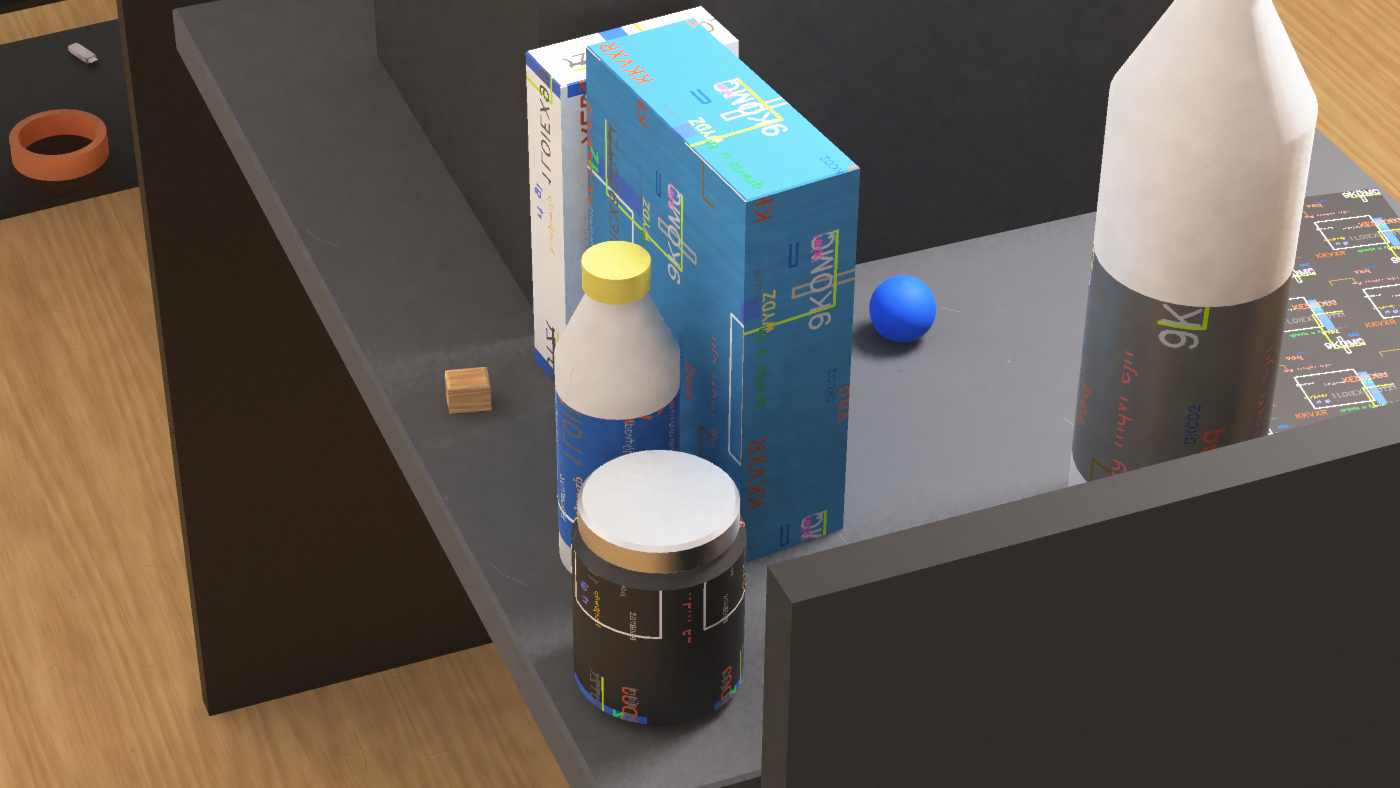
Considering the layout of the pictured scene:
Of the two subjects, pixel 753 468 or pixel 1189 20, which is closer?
pixel 1189 20

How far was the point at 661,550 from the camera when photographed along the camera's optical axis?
4.037 feet

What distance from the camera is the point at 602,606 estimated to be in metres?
1.255

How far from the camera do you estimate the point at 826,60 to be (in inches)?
58.86

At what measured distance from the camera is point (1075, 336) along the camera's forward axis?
5.013 ft

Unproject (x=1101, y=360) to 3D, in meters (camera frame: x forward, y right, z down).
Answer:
(1.325, 0.178, -0.015)

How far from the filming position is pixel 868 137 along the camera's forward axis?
5.030ft

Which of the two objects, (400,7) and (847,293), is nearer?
(847,293)

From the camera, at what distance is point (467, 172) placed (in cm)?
160.9

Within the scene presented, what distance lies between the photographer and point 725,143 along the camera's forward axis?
1.295m

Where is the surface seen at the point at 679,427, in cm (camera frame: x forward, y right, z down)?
(134.1, -0.9, 1.5)

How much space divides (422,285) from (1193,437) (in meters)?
0.442

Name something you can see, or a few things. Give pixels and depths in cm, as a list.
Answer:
- block [468, 390]: 146.2 cm
- box [735, 264]: 128.6 cm

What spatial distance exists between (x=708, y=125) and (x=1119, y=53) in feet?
1.123

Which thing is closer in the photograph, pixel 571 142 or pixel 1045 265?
pixel 571 142

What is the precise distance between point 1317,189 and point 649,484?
0.544m

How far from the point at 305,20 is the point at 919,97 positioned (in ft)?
1.429

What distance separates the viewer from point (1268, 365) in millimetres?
1317
